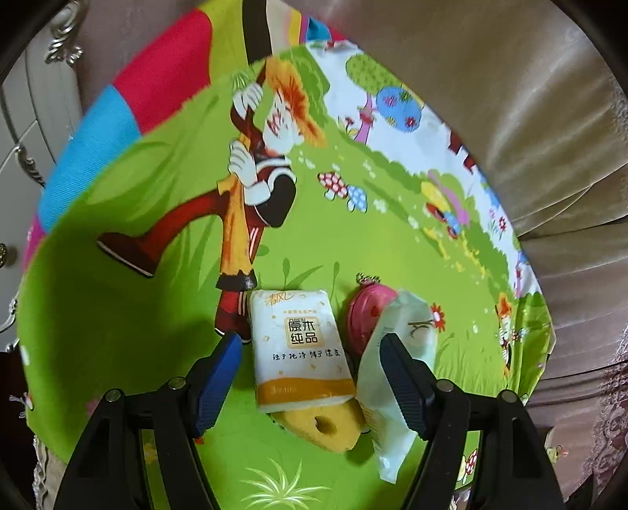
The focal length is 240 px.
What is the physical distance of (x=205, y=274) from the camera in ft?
0.48

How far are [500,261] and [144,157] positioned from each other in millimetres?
657

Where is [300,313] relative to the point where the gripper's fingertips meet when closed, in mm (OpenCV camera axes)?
(-5, -11, 8)

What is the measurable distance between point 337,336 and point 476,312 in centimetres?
33.2

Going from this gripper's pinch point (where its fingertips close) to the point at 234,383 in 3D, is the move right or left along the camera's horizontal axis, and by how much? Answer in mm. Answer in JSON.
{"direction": "left", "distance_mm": 49}

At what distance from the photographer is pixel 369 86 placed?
0.32 metres

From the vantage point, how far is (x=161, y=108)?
8.2 centimetres

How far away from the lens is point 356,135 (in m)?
0.29

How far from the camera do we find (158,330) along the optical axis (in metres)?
0.12

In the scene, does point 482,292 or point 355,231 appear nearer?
point 355,231

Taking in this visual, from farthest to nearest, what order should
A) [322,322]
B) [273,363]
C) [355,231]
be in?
1. [355,231]
2. [322,322]
3. [273,363]

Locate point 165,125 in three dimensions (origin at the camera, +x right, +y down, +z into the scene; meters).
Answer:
(-0.072, -0.073, 0.089)

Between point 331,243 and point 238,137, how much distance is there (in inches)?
4.67

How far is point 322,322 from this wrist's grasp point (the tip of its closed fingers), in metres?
0.01

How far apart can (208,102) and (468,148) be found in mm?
497

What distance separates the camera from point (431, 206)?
1.121 feet

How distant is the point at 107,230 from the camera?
0.08 meters

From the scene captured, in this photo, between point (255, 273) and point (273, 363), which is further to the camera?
point (255, 273)

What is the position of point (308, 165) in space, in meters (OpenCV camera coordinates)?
(-0.001, -0.106, 0.227)

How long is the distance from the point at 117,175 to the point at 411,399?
0.15 meters

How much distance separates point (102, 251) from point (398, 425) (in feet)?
0.61

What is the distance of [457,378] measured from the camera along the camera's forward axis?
0.859 feet

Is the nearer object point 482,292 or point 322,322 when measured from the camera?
point 322,322

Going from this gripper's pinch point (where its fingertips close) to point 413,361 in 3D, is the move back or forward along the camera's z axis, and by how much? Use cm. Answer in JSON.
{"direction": "back", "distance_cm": 4.3}

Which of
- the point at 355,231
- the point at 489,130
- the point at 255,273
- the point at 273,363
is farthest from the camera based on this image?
the point at 489,130

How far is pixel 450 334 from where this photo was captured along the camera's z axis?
0.899ft

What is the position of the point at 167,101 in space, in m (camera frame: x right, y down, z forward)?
(-0.071, -0.086, 0.084)
